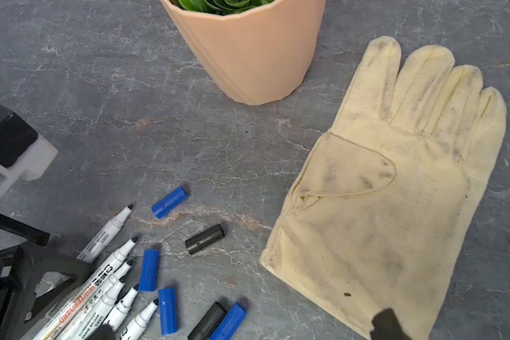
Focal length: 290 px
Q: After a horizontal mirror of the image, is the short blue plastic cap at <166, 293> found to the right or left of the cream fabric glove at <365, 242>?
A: Right.
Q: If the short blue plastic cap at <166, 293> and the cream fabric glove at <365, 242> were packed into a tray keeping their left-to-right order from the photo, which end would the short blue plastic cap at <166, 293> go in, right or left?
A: Left.
